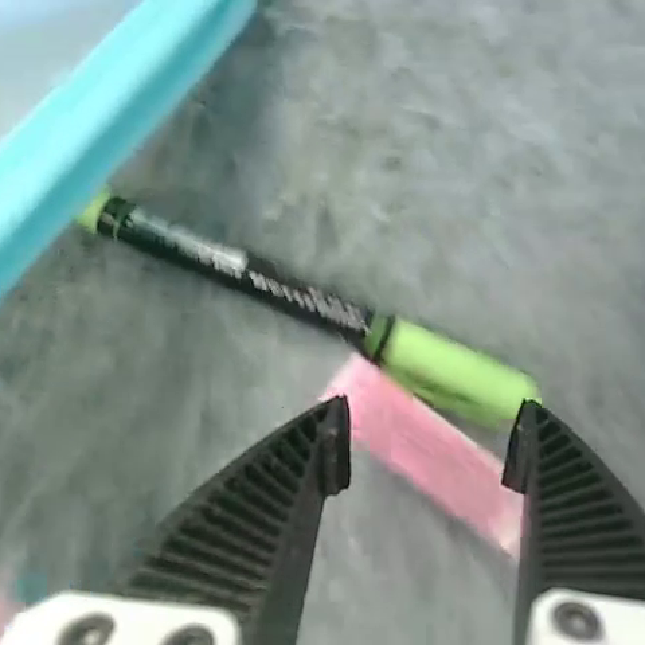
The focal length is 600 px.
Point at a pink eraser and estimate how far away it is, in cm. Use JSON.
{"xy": [419, 446], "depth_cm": 15.1}
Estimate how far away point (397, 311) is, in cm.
16.8
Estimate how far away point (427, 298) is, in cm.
17.0
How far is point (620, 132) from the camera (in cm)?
18.4
